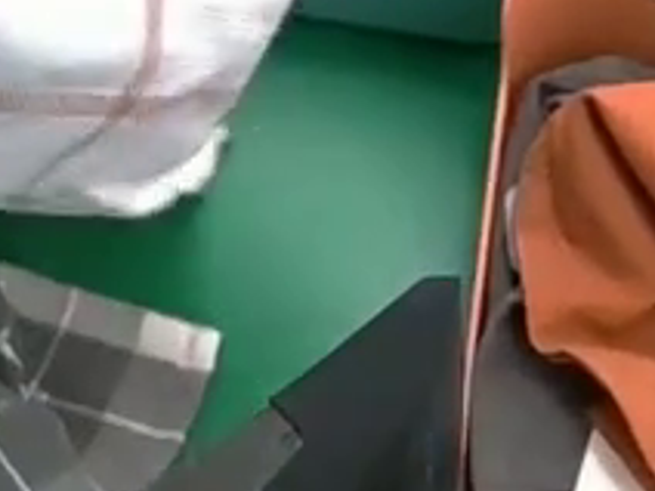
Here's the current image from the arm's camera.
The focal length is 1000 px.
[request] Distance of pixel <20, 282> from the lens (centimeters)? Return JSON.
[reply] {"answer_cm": 46.5}
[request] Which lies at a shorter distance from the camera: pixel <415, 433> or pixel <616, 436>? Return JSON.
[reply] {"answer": "pixel <415, 433>"}
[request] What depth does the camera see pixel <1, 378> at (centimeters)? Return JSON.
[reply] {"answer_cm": 43.4}
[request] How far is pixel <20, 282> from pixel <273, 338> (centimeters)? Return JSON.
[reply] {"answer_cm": 11.1}
